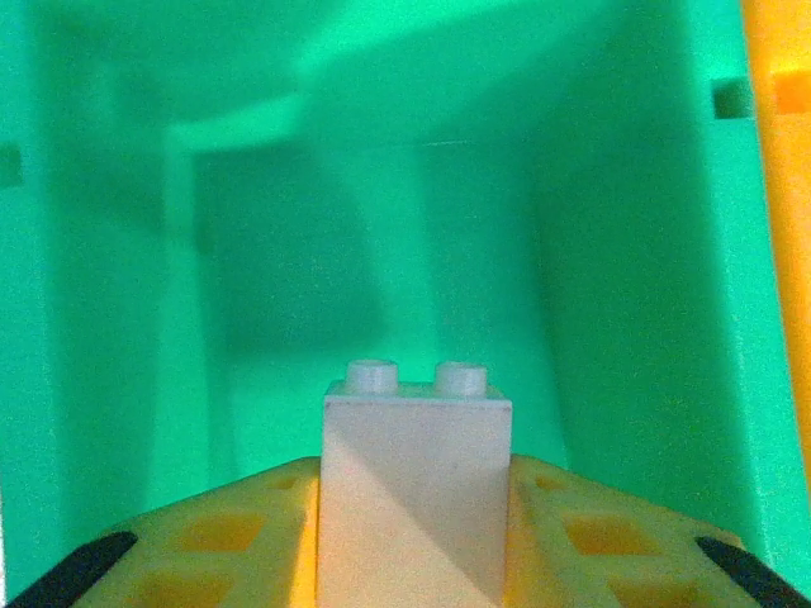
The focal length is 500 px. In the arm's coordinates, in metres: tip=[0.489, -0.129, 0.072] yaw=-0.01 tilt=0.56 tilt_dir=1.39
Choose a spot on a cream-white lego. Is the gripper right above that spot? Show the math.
Cream-white lego: at (415, 487)
Spot straight below the gripper: (412, 484)
Error right in the image ≈ -0.001 m
Error up in the image ≈ 0.003 m
Image right, in the arm's axes = (cos(yaw), sin(yaw)) = (cos(-0.01), sin(-0.01)) = (1.000, -0.010)
Image up, in the arm's axes = (-sin(yaw), cos(yaw)) = (0.010, 1.000)
Move = error right × image right + error up × image up = -0.001 × (1.000, -0.010) + 0.003 × (0.010, 1.000) = (-0.001, 0.003) m
Goal = tip + move = (0.489, -0.129) + (-0.001, 0.003) = (0.488, -0.126) m
Length of the move = √((-0.001)² + 0.003²) = 0.003 m
Lined up (within 0.02 m)? 0.003 < 0.02, so yes
